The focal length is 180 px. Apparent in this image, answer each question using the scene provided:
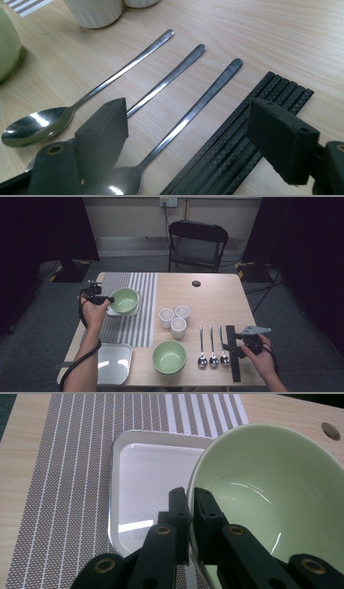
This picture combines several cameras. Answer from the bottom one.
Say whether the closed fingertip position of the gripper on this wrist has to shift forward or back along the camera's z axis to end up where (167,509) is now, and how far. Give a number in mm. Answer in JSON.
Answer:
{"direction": "forward", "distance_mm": 86}

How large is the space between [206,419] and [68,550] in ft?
0.842

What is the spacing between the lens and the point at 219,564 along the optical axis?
0.078 meters

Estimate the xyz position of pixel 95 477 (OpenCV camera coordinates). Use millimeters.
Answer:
(-85, -16, 195)

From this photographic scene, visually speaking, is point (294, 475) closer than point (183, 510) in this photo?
No

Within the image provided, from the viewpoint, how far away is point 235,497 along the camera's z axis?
0.580 feet

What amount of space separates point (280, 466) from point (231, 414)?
177mm

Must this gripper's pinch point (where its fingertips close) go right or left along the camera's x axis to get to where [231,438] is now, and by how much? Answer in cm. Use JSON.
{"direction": "right", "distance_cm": 3.6}

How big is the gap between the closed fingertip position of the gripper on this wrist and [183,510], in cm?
3.0

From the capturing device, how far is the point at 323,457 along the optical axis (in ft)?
0.444

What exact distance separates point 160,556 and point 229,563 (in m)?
0.028

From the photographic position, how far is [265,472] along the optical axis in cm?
17.2

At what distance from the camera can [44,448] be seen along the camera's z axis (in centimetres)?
19.2

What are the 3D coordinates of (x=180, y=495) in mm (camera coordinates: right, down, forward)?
(5, 2, 99)

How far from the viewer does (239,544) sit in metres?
0.063

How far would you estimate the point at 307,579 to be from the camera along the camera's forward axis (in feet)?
0.168

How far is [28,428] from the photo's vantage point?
19.6 cm

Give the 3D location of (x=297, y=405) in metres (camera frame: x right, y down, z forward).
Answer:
(0.273, -0.189, 0.380)

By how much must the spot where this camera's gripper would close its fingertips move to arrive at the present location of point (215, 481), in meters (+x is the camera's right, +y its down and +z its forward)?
(0.032, -0.017, 0.057)

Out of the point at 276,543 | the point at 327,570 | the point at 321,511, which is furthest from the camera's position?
the point at 276,543

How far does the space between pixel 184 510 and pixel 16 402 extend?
249 millimetres

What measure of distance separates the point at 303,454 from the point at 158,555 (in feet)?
0.504

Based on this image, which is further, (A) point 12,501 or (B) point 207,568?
(A) point 12,501

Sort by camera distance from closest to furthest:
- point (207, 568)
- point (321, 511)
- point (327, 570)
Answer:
point (327, 570) < point (207, 568) < point (321, 511)

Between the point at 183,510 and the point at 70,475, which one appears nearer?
the point at 183,510

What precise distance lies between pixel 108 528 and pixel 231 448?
0.131m

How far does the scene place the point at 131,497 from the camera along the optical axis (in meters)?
0.194
